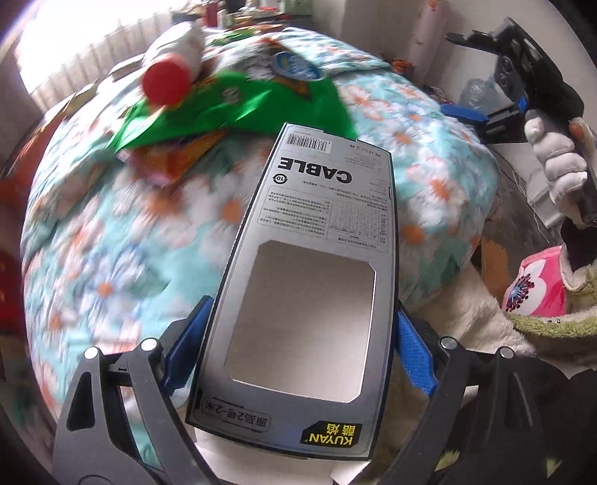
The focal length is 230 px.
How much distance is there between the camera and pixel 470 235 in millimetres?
154

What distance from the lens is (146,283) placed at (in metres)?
0.119

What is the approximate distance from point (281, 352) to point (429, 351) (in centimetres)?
5.5

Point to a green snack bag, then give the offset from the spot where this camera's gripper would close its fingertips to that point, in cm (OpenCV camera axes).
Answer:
(239, 108), offset (-4.8, -13.7, 2.7)

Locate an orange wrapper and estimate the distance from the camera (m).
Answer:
(179,157), 0.146 m

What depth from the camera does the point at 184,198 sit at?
0.480ft

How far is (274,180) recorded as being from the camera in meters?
0.118

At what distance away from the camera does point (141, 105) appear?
0.155 metres

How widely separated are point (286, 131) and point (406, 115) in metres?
0.170

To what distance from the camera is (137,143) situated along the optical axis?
0.134 m

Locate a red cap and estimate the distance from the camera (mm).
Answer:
[168, 80], 114 mm

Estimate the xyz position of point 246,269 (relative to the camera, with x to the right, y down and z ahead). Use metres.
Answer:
(-0.022, 0.013, 0.094)

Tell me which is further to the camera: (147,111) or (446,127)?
(446,127)

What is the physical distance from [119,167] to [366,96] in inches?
10.99

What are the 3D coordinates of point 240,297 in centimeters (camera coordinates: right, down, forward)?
(-2.4, 2.4, 8.7)

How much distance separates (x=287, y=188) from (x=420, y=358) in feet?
0.327

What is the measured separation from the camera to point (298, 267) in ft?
0.318

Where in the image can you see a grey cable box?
[317,239]

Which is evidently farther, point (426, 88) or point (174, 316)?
point (426, 88)

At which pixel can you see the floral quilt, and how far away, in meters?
(112, 243), 0.127 meters

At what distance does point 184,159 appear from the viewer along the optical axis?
0.148 metres

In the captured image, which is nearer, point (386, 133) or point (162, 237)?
point (162, 237)
